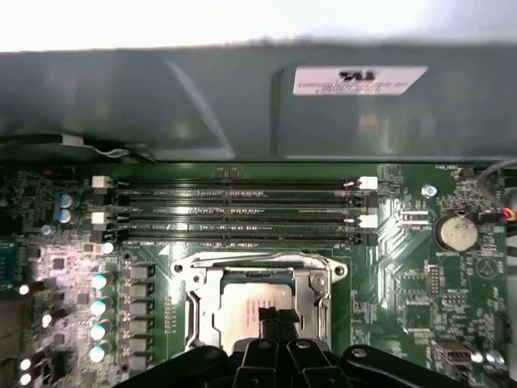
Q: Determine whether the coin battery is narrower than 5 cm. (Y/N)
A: Y
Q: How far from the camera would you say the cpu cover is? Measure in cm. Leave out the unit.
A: 18.3
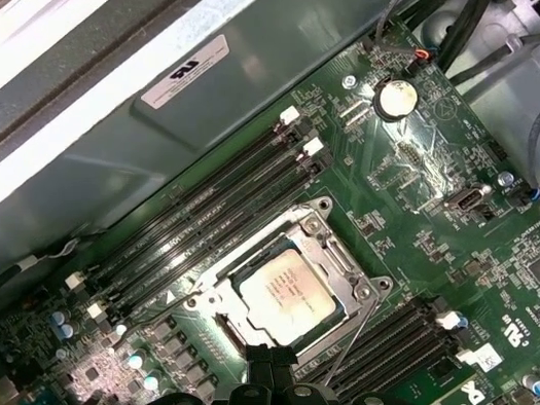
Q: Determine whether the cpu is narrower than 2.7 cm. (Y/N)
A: N
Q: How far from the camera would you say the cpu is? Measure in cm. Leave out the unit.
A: 22.3
